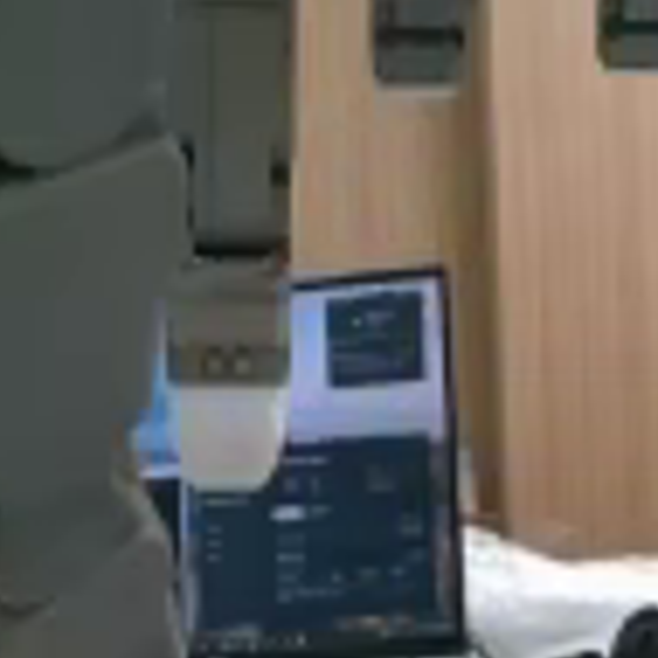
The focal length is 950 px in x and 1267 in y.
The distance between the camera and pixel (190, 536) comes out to 1.06 m.
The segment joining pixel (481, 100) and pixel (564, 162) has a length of 0.29 m.
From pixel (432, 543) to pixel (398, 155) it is 1.86 m.
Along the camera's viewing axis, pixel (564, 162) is 2.59 m out.
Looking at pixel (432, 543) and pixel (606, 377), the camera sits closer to pixel (432, 543).
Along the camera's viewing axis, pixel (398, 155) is 2.80 m out.
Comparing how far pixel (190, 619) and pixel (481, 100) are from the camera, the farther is pixel (481, 100).
